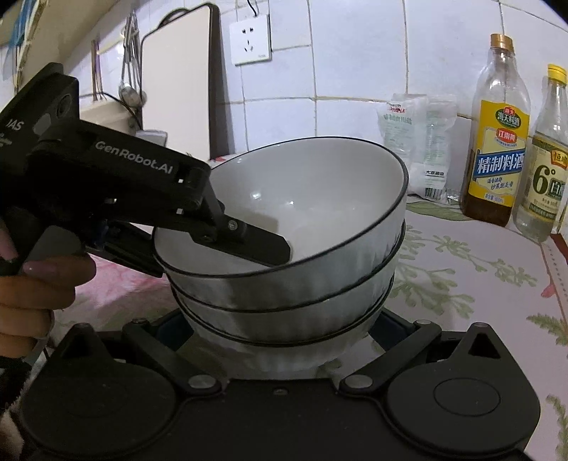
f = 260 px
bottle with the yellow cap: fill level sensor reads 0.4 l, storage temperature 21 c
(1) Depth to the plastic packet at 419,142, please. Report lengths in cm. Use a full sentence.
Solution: The z-distance from the camera to the plastic packet at 419,142 is 30.0 cm.
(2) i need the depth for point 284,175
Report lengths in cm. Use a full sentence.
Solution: In camera coordinates, point 284,175 has a depth of 15.1 cm.
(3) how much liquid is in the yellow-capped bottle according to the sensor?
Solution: 0.4 l
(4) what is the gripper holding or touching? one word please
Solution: bowl
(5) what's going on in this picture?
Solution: a hand-held black gripper is at a stack of white bowls with dark rims on a floral-patterned surface, with bottles, a plastic packet and a white tiled wall behind.
